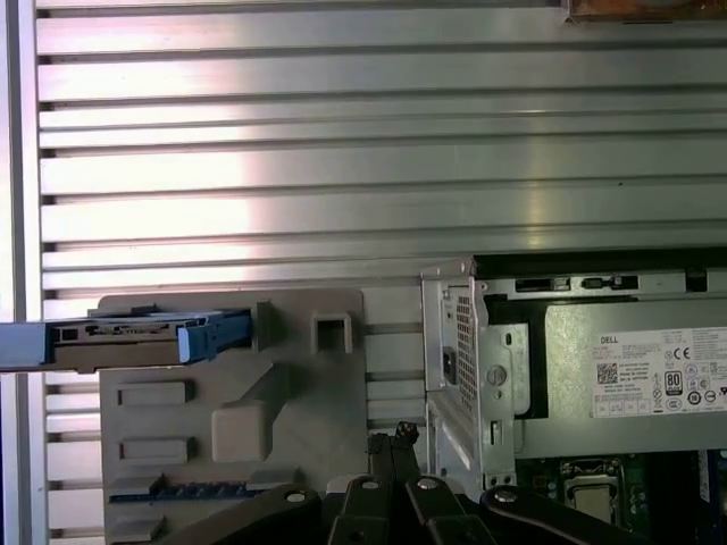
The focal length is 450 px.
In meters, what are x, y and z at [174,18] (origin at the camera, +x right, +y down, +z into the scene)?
(-0.159, -0.221, 0.378)

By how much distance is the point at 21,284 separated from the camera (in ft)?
1.225

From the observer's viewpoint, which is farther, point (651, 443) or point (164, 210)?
point (164, 210)

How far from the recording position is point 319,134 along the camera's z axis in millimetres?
380

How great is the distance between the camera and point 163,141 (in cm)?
37.7

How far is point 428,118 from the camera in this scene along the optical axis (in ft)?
1.253

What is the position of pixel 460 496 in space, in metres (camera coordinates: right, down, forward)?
(0.026, 0.057, 0.118)

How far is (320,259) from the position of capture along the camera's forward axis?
0.379 meters

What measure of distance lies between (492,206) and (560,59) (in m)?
0.141

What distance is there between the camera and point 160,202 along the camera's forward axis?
1.234ft

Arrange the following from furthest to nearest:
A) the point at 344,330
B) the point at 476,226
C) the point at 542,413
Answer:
1. the point at 476,226
2. the point at 344,330
3. the point at 542,413

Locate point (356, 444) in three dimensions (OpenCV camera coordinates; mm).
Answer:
(-5, 136, 370)

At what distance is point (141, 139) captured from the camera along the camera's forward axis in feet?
1.236

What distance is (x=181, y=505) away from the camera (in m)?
0.361

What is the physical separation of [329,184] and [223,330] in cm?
16.7

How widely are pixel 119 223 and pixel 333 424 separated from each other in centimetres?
24.5

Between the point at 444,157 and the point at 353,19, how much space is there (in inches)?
5.53

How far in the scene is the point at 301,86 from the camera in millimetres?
379

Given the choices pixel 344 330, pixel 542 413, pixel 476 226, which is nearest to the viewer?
pixel 542 413

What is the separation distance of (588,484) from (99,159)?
48.4 centimetres

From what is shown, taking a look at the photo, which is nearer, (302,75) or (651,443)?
(651,443)

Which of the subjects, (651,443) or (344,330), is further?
(344,330)

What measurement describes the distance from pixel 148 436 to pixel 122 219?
0.180 meters
